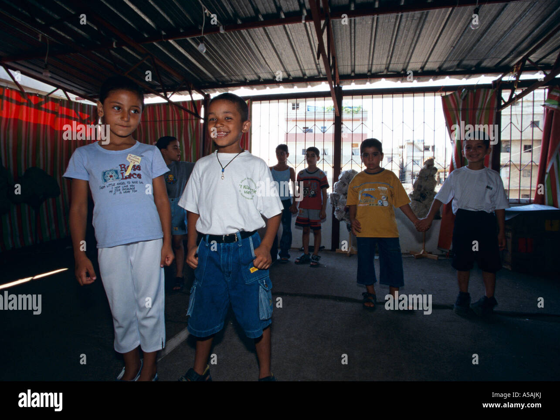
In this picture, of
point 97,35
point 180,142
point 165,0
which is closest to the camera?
point 165,0

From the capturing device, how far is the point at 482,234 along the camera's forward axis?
2.81m

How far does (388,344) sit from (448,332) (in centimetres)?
62

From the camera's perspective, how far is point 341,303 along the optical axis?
326 centimetres

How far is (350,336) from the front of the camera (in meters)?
2.48

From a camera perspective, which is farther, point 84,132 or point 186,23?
point 84,132

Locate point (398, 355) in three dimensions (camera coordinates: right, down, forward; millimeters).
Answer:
(859, 1061, 2188)

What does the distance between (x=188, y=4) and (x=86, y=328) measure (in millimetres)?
4100

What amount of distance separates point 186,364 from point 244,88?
6.09 metres

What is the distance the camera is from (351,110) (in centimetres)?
657

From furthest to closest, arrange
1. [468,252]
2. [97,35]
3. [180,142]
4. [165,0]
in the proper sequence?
1. [180,142]
2. [97,35]
3. [165,0]
4. [468,252]

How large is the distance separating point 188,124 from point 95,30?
111 inches

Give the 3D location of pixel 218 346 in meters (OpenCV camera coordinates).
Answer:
(-0.48, 1.06, 2.33)

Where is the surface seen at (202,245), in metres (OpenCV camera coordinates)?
(-0.43, 0.20, 1.67)

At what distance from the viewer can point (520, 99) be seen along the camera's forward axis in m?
5.88

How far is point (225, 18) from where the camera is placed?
4.39 metres

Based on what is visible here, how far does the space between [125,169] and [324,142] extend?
537 cm

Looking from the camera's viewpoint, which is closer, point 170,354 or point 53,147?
point 170,354

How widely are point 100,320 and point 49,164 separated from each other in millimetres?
5797

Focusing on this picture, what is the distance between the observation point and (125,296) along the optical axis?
166cm

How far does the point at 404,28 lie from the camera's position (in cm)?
456
